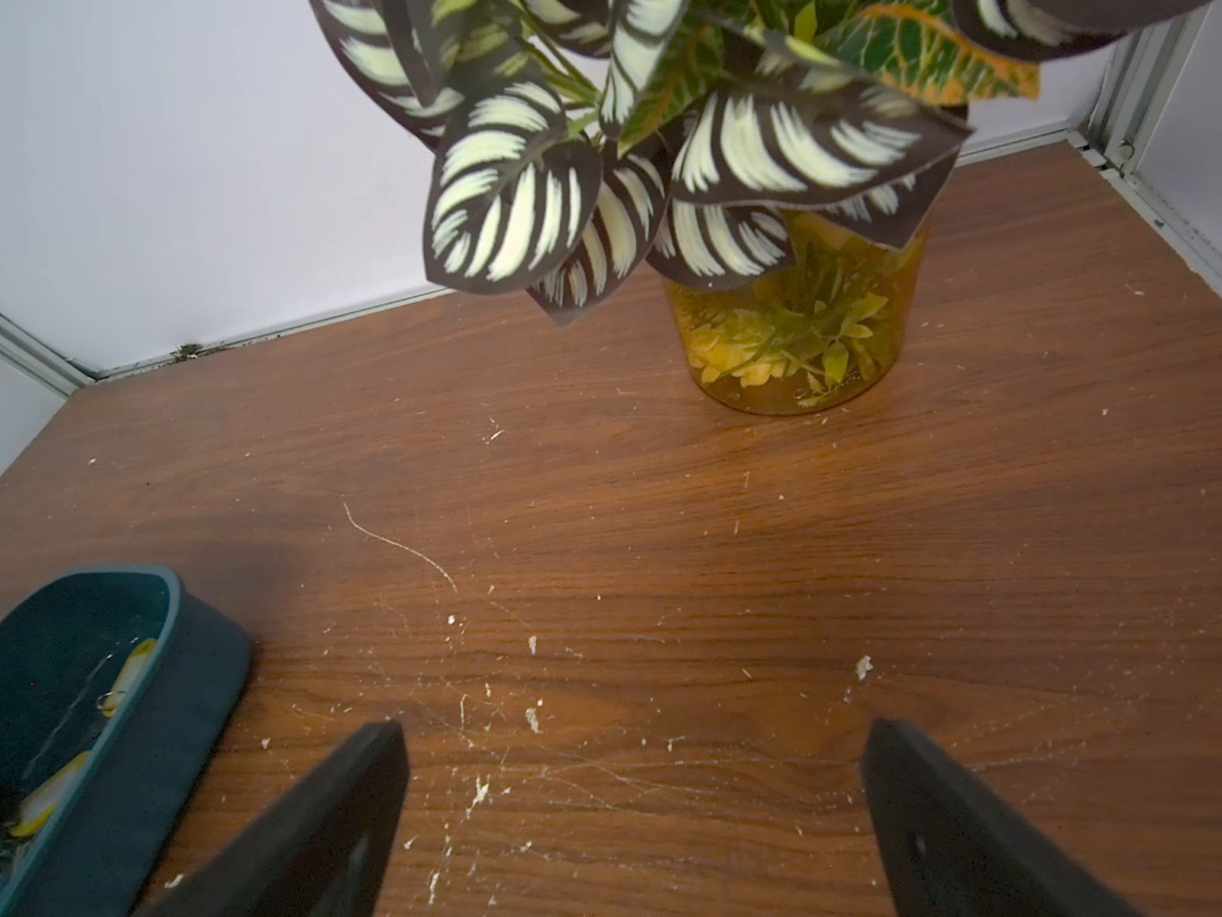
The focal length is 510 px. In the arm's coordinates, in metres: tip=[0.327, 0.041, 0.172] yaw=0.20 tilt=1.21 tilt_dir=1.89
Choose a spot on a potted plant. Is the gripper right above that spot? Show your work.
Potted plant: pixel (751, 160)
Where the gripper would land: (744, 866)
Error right in the image ≈ 0.041 m
Error up in the image ≈ 0.097 m
Image right, in the arm's axes = (cos(yaw), sin(yaw)) = (cos(0.20), sin(0.20)) = (0.980, 0.199)
Image up, in the arm's axes = (-sin(yaw), cos(yaw)) = (-0.199, 0.980)
Move = error right × image right + error up × image up = 0.041 × (0.980, 0.199) + 0.097 × (-0.199, 0.980) = (0.021, 0.103) m
New position = tip + move = (0.327, 0.041) + (0.021, 0.103) = (0.348, 0.144) m
Length of the move = √(0.021² + 0.103²) = 0.105 m
Lined up (within 0.02 m)? 0.105 ≥ 0.02, so no
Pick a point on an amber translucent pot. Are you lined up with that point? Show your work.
Amber translucent pot: pixel (791, 341)
Where the gripper would land: (744, 866)
Error right in the image ≈ 0.066 m
Error up in the image ≈ 0.209 m
Image right, in the arm's axes = (cos(yaw), sin(yaw)) = (cos(0.20), sin(0.20)) = (0.980, 0.199)
Image up, in the arm's axes = (-sin(yaw), cos(yaw)) = (-0.199, 0.980)
Move = error right × image right + error up × image up = 0.066 × (0.980, 0.199) + 0.209 × (-0.199, 0.980) = (0.023, 0.218) m
New position = tip + move = (0.327, 0.041) + (0.023, 0.218) = (0.350, 0.259) m
Length of the move = √(0.023² + 0.218²) = 0.219 m
Lined up (within 0.02 m)? 0.219 ≥ 0.02, so no
